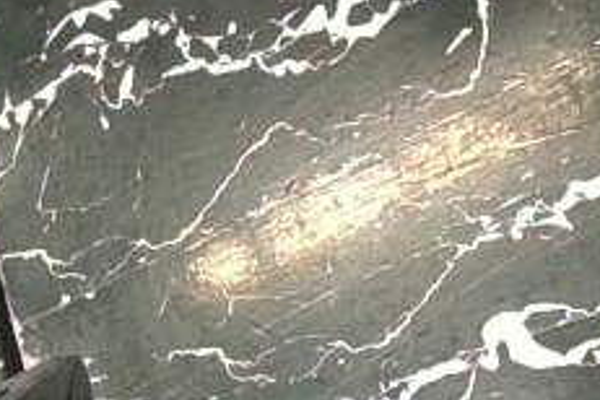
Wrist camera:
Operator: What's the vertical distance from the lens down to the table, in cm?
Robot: 30.6 centimetres
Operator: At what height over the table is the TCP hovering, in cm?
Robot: 16.7 centimetres
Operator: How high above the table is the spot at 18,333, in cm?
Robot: 0.0 centimetres
